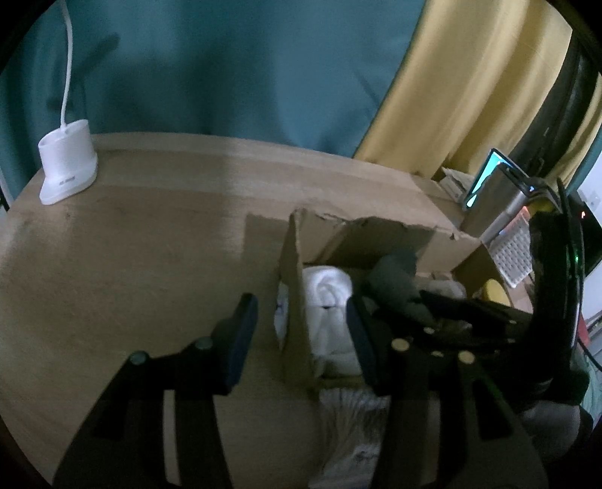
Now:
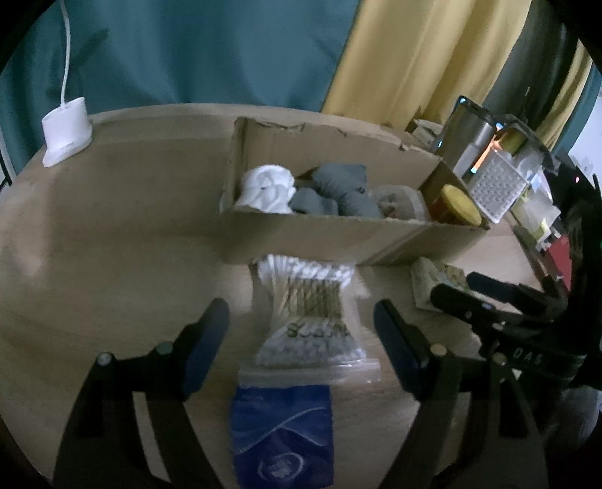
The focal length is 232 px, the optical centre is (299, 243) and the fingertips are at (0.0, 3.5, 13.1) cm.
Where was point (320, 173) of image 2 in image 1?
[379, 277]
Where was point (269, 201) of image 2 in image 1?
[336, 334]
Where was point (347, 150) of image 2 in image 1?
[402, 242]
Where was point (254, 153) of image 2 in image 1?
[307, 245]
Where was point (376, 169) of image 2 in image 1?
[424, 258]
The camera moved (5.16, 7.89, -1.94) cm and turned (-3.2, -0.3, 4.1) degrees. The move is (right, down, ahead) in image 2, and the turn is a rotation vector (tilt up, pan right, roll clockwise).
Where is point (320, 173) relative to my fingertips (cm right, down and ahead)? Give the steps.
Same point in image 1: (379, 277)
Lens distortion: small
With the camera's turn undone = (379, 277) rotated by (3.2, 0.3, -4.1) degrees = (382, 258)
Disparity in y = 258 - 173 = 85 px
Pixels from centre = 258 - 243 = 15 px
Depth = (focal length * move down - pixels from centre * move ahead) / disparity = (232 * 7.89 - 15 * (-1.94)) / 85 = (1830.48 - (-29.1)) / 85 = 1859.58 / 85 = 21.9 cm
Right of the camera ≈ 2.1 cm
Down from the camera ≈ -6.8 cm
Offset = (right, down, depth) - fingertips = (2.1, -6.8, 21.9) - (0.0, 3.5, 13.1) = (2.1, -10.3, 8.8) cm
Between the fingers? no
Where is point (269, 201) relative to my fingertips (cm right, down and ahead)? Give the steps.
Same point in image 1: (336, 334)
Lens distortion: small
With the camera's turn undone = (336, 334) rotated by (3.2, 0.3, -4.1) degrees = (342, 317)
Disparity in y = 317 - 201 = 116 px
Pixels from centre = 317 - 243 = 74 px
Depth = (focal length * move down - pixels from centre * move ahead) / disparity = (232 * 7.89 - 74 * (-1.94)) / 116 = (1830.48 - (-143.56)) / 116 = 1974.04 / 116 = 17.0 cm
Right of the camera = (x - centre x) * depth / focal length = (269 - 299) * 17.0 / 232 = -2.2 cm
Down from the camera = (y - centre y) * depth / focal length = (201 - 243) * 17.0 / 232 = -3.1 cm
Offset = (right, down, depth) - fingertips = (-2.2, -3.1, 17.0) - (0.0, 3.5, 13.1) = (-2.2, -6.6, 3.9) cm
Between the fingers? no
